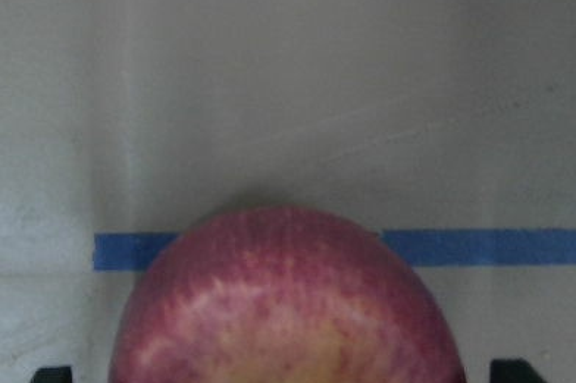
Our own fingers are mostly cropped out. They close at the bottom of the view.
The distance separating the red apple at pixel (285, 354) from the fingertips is 50 mm.
